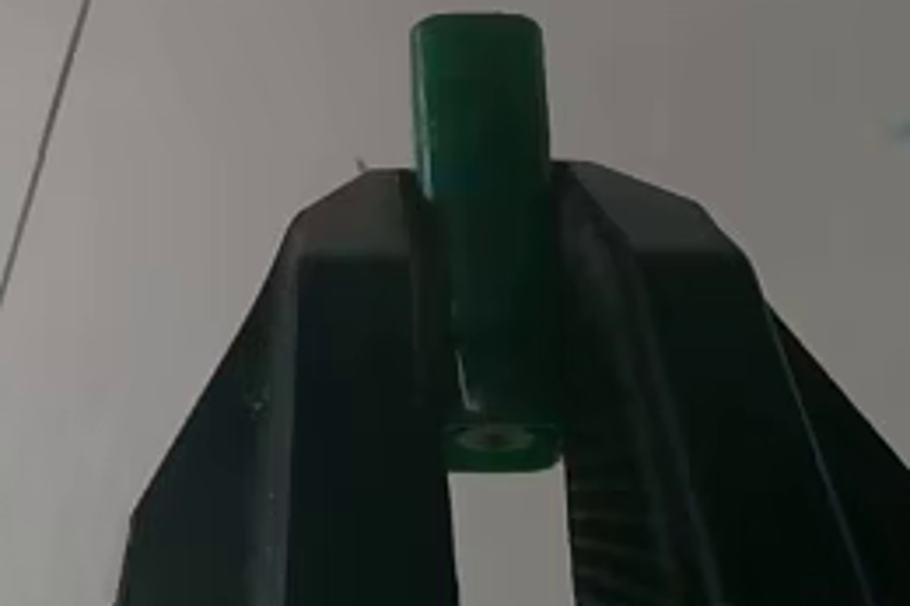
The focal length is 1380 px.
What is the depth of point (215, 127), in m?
0.27
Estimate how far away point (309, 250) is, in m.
0.08
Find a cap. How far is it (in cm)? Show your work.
Location: (484, 173)
Edge pixels: (472, 16), (507, 470)
Size in pixels = √((507 - 472)² + (470 - 16)²) = 455 px
Real size ≈ 3.2 cm
Distance = focal length × real size / size in pixels = 1380 × 3.2 / 455 = 9.7 cm
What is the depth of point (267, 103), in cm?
25.9
